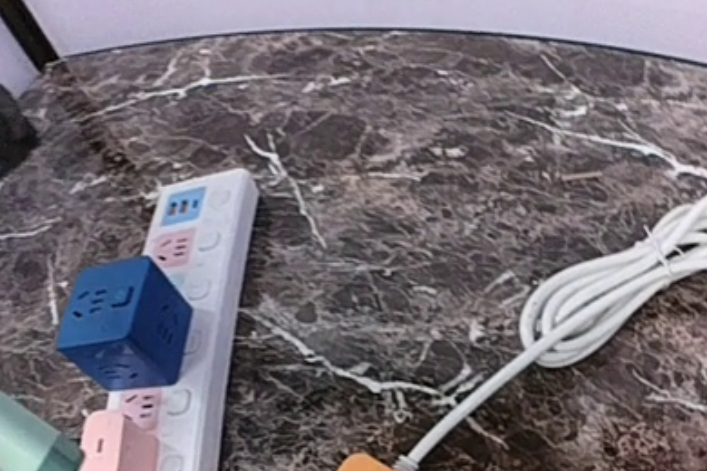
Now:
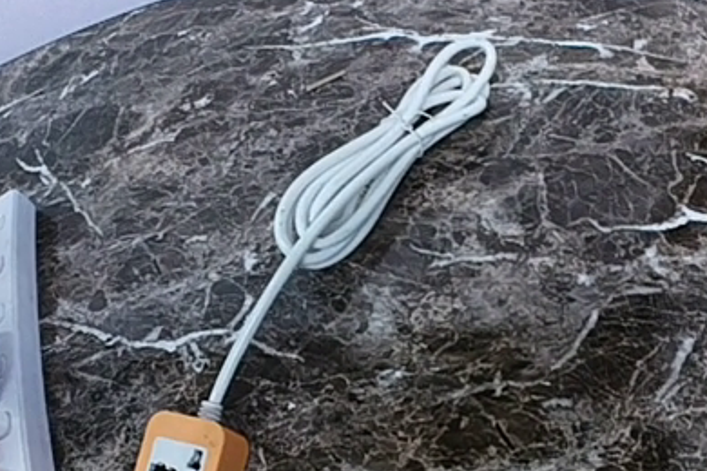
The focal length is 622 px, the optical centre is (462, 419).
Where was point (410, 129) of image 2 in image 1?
[663, 261]
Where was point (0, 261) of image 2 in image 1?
[216, 237]
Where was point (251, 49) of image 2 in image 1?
[511, 116]
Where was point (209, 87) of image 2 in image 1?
[464, 140]
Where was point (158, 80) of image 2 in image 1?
[412, 112]
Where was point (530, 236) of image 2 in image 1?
out of view
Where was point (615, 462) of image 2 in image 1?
out of view
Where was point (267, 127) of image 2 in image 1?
[517, 203]
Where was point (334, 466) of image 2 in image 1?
out of view
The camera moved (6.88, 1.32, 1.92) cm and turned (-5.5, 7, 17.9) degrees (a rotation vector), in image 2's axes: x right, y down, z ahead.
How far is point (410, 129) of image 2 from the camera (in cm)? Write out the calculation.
Match in image 1: (663, 261)
Lens distortion: too large to triangulate
Depth: about 32.9 cm
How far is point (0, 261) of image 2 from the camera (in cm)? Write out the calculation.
Match in image 1: (216, 237)
Lens distortion: too large to triangulate
Depth: about 34.5 cm
